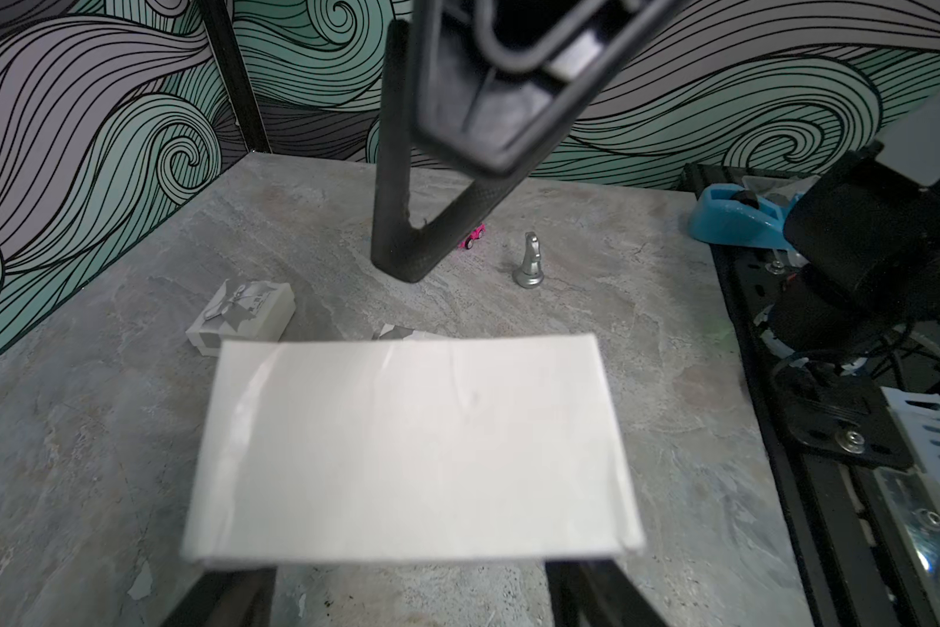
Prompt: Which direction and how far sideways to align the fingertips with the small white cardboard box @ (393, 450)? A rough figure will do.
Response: left 3 mm

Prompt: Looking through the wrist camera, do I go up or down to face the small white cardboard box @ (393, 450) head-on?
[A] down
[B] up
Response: [B] up

